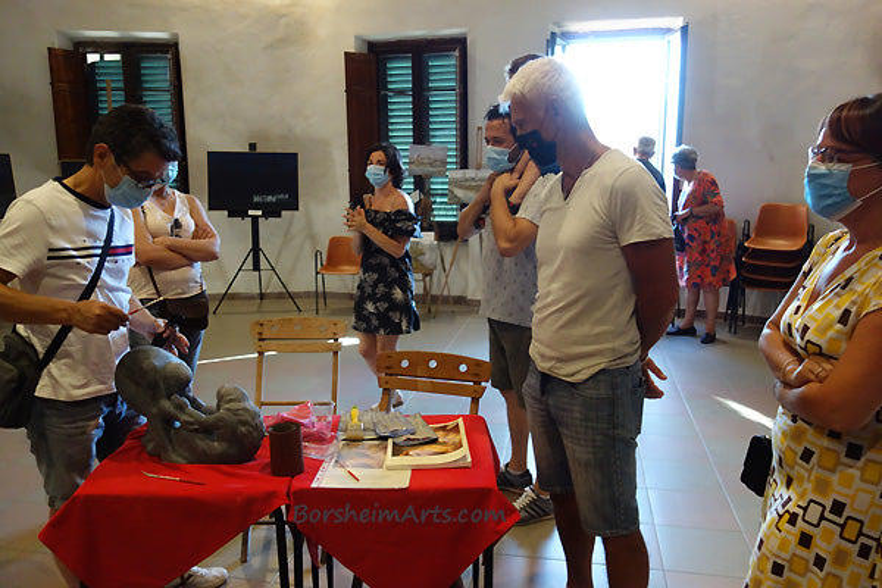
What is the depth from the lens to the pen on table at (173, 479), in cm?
160.6
